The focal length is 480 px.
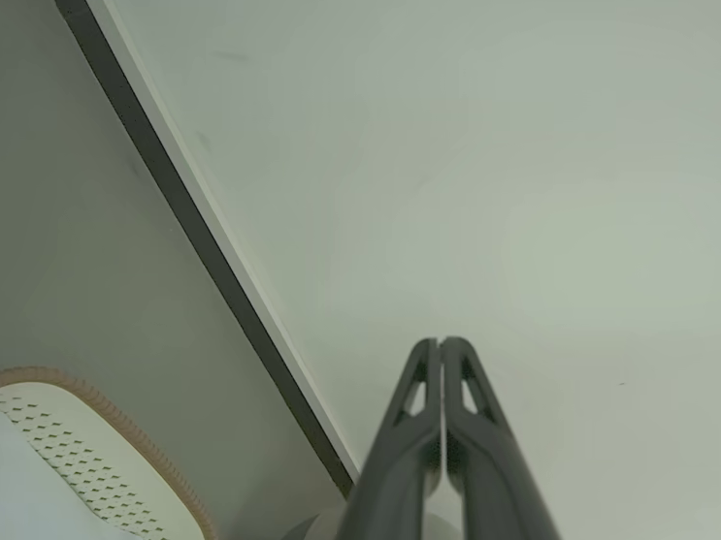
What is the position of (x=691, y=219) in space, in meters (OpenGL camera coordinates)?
(0.438, 0.070, -0.578)

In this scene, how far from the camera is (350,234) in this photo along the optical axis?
71.0 centimetres

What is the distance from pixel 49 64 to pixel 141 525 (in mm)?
541

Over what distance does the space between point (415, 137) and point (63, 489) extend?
54.2 centimetres

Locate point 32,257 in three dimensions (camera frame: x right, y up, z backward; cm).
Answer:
(-34.6, 1.2, -55.1)

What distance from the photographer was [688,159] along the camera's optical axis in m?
0.547

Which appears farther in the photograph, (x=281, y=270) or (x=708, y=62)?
(x=281, y=270)

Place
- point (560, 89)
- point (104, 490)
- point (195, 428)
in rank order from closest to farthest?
point (104, 490) → point (560, 89) → point (195, 428)

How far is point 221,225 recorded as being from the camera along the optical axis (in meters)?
0.748

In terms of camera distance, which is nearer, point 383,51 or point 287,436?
point 383,51

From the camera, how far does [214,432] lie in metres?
0.725

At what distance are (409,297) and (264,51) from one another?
1.245 ft

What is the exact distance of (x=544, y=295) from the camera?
0.679m

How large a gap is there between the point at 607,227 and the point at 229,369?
61.6cm

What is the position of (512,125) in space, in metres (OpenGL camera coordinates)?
(0.190, 0.181, -0.586)

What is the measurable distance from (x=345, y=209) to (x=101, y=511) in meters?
0.456

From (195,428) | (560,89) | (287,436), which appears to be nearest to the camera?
(560,89)

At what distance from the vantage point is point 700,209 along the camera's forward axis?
0.569 metres

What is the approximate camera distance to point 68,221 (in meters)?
0.601

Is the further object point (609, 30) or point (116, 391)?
point (116, 391)

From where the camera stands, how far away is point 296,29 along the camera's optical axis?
0.603m

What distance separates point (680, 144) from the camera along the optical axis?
54.3cm

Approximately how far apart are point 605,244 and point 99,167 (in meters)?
0.673
